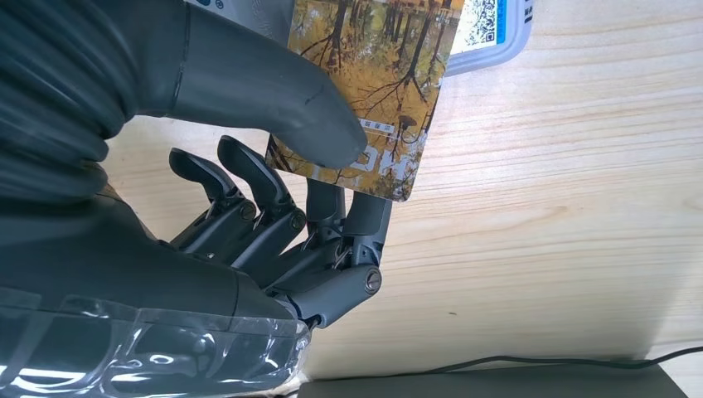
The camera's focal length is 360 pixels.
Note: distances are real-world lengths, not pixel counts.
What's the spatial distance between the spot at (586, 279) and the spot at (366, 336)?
Approximately 18.5 centimeters.
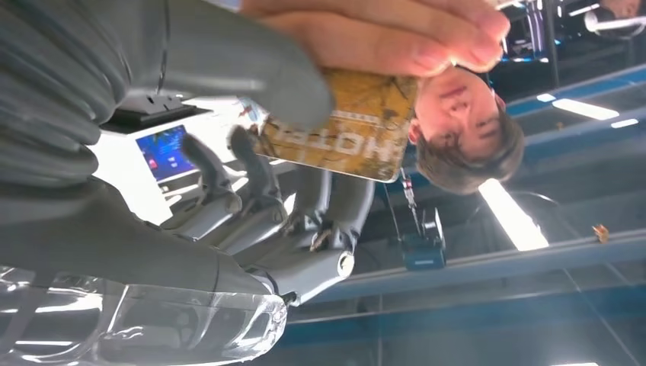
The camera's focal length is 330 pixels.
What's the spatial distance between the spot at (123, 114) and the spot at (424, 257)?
Approximately 179.2 centimeters.
